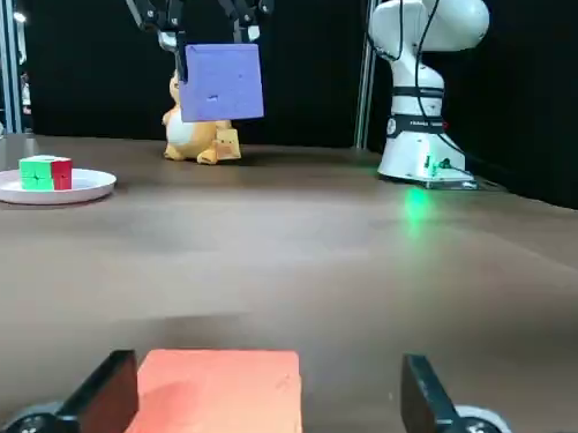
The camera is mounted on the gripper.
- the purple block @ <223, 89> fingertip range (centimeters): 26.0
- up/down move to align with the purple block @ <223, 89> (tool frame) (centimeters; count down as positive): -12.4
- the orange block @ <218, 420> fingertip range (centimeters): 2.7
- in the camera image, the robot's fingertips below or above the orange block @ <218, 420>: above
